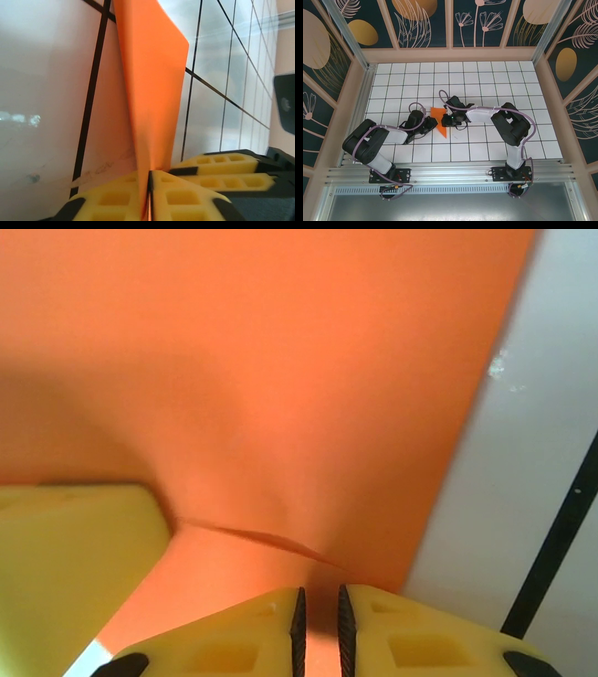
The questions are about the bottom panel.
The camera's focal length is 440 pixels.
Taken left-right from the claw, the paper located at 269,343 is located 0.011m to the left.
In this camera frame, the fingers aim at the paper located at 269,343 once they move up.
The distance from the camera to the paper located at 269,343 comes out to 0.089m.
